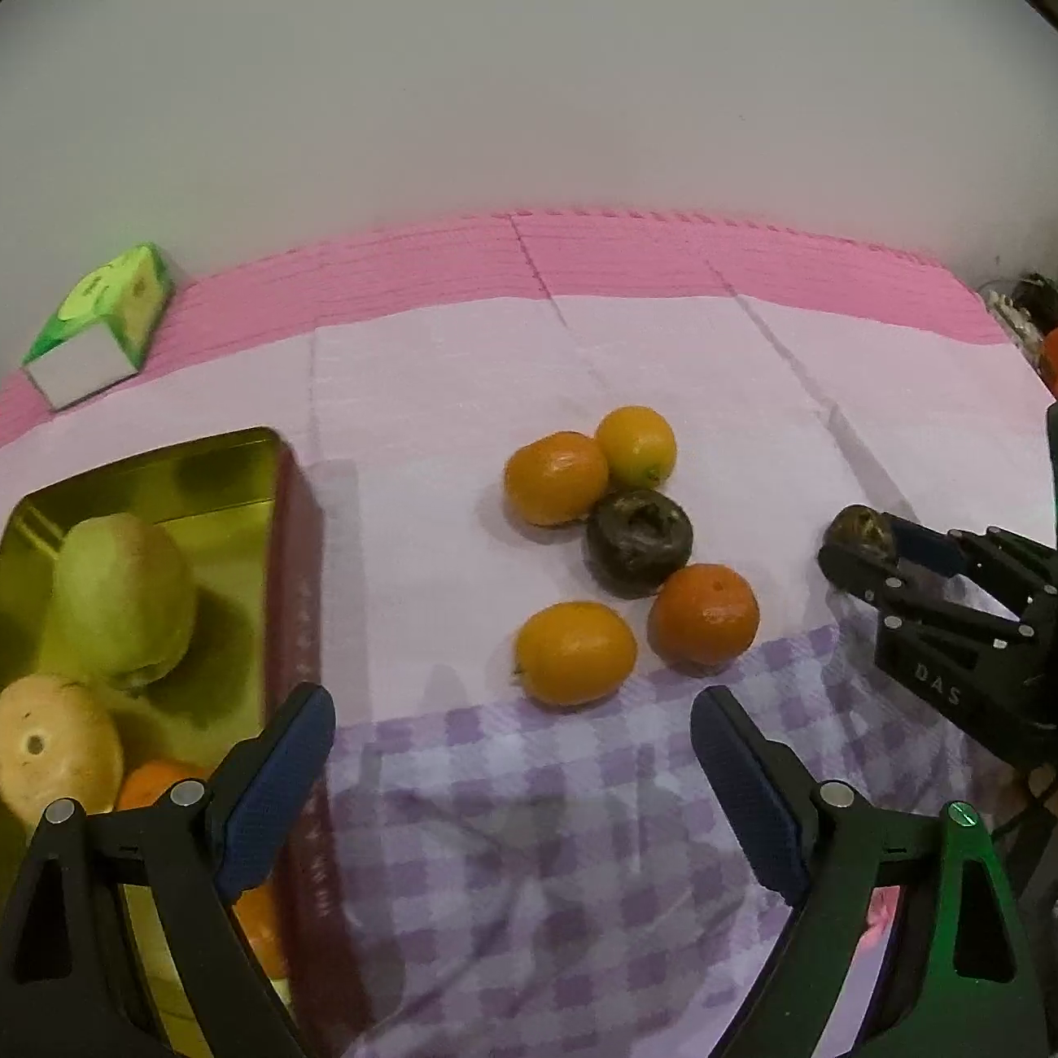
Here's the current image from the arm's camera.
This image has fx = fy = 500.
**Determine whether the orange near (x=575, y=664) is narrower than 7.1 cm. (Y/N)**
Y.

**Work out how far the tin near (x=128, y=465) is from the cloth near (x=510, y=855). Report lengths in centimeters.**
I'd say 22.2 cm.

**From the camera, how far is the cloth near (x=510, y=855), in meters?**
Somewhere near 0.145 m.

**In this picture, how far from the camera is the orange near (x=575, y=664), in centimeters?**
Roughly 15.2 cm.

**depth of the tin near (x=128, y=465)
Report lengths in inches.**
Close to 6.8 in.

